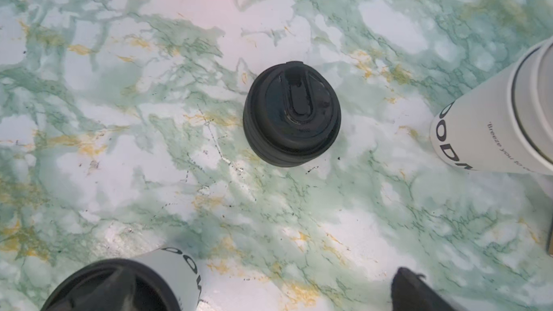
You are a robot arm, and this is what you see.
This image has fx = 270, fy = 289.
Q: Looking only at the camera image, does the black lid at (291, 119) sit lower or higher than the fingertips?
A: Higher
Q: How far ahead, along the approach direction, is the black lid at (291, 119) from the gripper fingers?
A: Approx. 14.5 centimeters
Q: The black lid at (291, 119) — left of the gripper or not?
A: No
